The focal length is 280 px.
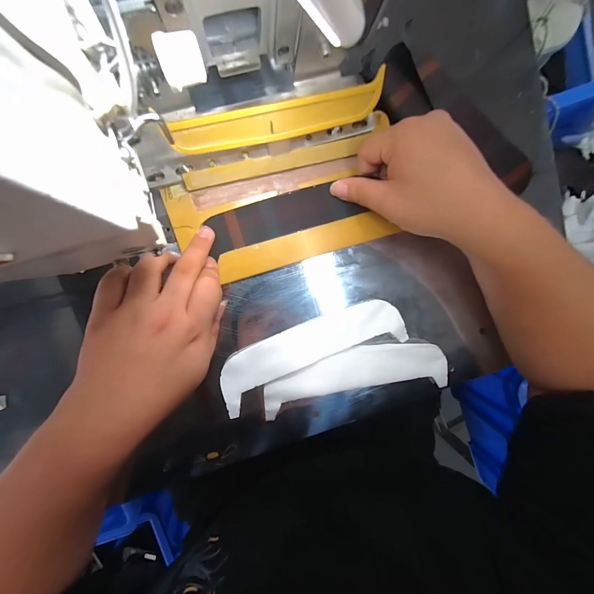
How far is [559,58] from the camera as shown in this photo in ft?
2.626

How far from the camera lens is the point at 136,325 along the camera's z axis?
8.25 inches

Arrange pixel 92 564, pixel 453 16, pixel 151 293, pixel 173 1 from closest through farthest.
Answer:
pixel 173 1, pixel 151 293, pixel 453 16, pixel 92 564

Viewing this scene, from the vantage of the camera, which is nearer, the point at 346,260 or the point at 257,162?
the point at 257,162

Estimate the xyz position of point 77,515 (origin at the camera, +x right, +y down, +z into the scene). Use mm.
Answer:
(-173, 173, 221)

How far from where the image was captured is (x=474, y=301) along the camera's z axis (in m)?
0.298

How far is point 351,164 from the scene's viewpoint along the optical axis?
0.268 metres

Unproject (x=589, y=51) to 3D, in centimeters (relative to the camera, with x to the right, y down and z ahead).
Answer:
(79.2, -66.6, 75.7)

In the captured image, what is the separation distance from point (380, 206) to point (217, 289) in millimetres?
155

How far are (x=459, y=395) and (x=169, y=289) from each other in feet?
2.032

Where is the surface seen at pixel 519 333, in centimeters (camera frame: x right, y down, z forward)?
(22.5, 3.7, 28.4)

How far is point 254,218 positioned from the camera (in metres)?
0.269

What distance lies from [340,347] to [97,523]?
0.272 m

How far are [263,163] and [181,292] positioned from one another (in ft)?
0.443

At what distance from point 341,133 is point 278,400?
0.869 ft

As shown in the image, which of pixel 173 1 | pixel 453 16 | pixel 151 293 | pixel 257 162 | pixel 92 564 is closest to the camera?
pixel 173 1

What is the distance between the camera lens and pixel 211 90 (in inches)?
10.98

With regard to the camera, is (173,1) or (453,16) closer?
(173,1)

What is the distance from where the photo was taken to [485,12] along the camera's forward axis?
27.9cm

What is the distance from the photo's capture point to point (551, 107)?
0.375 metres

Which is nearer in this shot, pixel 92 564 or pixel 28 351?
pixel 28 351

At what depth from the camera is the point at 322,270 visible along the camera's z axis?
0.948ft

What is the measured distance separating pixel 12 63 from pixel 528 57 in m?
0.425
